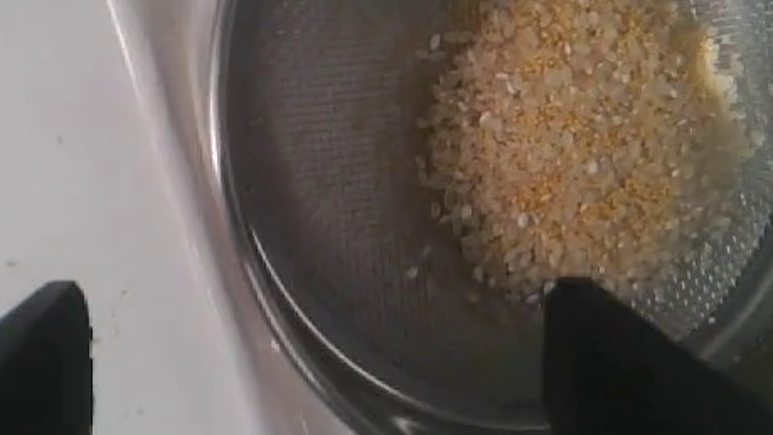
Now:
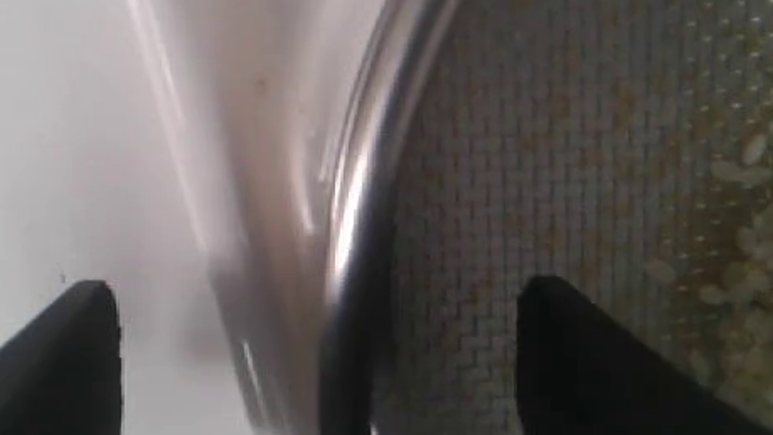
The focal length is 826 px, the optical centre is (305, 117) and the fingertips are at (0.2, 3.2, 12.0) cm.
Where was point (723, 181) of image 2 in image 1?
[421, 60]
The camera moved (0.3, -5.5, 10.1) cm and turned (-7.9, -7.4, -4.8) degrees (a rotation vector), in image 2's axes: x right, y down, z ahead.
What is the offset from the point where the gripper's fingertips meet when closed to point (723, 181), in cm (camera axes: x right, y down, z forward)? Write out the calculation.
In image 1: (421, 60)
Lens distortion: small
Without the rotation = (421, 60) rotated by (7.9, 7.4, 4.8) degrees = (545, -44)
Parallax in y = -44 − 181 = -225 px
Pixels from centre = -44 − 117 = -161 px
Depth = (focal length × move down − pixels from centre × move ahead) ÷ parallax = (826 × (-5.5) − (-161) × 10.1) ÷ (-225) = (-4543 − (-1626.1)) ÷ (-225) = -2916.9 ÷ (-225) = 13.0 cm
Right of the camera = (x − centre x) × depth ÷ focal length = (723 − 305) × 13.0 ÷ 826 = 6.6 cm
Down from the camera = (y − centre y) × depth ÷ focal length = (181 − 117) × 13.0 ÷ 826 = 1.0 cm
From the fingertips = (right, down, depth) − fingertips = (6.6, 1.0, 13.0) − (0.2, 3.2, 12.0) = (6.4, -2.2, 1.0) cm
Between the fingers? no
